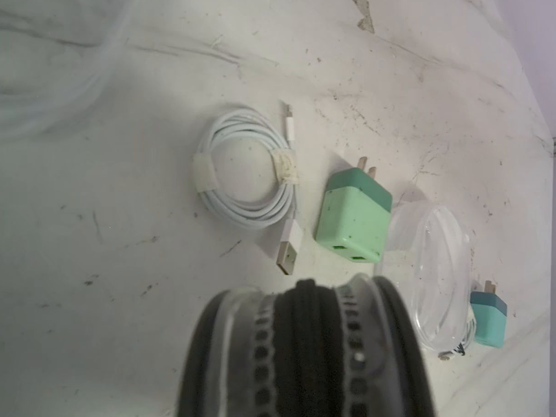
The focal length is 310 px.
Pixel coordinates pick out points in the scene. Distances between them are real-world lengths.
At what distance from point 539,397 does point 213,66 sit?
0.60 m

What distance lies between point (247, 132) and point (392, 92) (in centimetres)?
15.6

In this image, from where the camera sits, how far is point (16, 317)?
117 millimetres

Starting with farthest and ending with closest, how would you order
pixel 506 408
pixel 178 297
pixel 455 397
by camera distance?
pixel 506 408
pixel 455 397
pixel 178 297

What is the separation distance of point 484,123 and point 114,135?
417 mm

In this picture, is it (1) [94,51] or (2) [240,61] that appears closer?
(1) [94,51]

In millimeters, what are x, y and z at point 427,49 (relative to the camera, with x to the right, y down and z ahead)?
(153, -151, 302)

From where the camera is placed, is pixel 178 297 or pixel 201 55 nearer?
pixel 178 297

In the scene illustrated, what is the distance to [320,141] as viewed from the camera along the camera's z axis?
0.669 feet

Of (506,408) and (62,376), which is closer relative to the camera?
(62,376)

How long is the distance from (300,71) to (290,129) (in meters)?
0.04

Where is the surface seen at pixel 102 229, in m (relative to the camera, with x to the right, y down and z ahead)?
(-0.066, 0.008, 0.133)

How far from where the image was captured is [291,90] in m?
0.20

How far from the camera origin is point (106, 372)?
0.417ft

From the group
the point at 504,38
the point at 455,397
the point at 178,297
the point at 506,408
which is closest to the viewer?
the point at 178,297

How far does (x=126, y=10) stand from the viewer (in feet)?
0.49

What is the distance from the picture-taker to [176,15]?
0.16 meters

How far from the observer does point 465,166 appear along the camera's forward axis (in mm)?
328

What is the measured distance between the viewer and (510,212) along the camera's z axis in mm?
400

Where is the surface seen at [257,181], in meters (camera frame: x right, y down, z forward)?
(-0.009, -0.013, 0.174)

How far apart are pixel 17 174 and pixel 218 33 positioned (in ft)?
0.35

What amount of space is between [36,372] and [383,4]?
12.37 inches

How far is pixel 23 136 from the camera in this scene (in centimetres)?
12.4
